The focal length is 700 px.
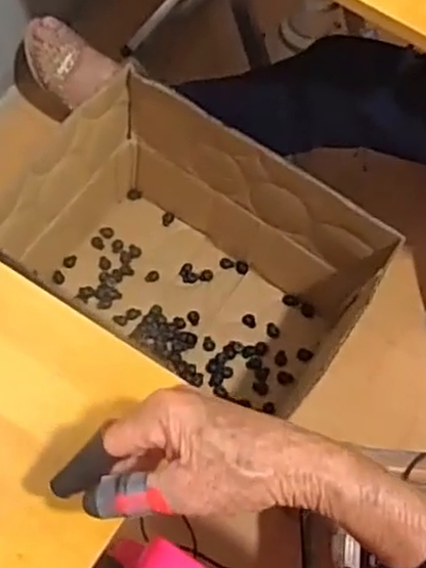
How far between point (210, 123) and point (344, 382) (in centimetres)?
43.6

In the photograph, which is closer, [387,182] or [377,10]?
[377,10]

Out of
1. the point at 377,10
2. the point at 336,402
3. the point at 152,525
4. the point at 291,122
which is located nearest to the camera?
the point at 377,10

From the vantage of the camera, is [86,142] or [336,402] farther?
[336,402]

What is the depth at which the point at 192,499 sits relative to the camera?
0.35 metres

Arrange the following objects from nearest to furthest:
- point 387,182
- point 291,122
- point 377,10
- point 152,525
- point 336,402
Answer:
point 377,10
point 152,525
point 291,122
point 336,402
point 387,182

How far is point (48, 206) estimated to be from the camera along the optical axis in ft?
3.04

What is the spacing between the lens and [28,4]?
116.8 centimetres

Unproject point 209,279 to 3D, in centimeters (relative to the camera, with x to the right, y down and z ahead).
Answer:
(-0.6, -0.5, 109.8)

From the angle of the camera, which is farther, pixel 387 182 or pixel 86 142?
pixel 387 182

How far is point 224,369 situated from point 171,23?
594 mm

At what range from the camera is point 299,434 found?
1.202 ft

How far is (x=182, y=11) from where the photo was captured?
1.20 meters

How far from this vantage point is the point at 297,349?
3.454 ft

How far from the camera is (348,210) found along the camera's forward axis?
2.825ft

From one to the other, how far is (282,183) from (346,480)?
0.59 metres

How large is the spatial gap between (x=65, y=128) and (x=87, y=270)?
9.96 inches

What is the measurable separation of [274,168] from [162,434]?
0.58 meters

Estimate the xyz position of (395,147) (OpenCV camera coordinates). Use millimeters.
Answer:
(213, -157, 853)

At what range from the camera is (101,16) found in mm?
1356

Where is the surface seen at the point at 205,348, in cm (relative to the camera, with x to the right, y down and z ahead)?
(-1.2, 9.6, 103.5)

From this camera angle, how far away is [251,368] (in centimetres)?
102.6

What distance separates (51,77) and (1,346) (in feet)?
2.32
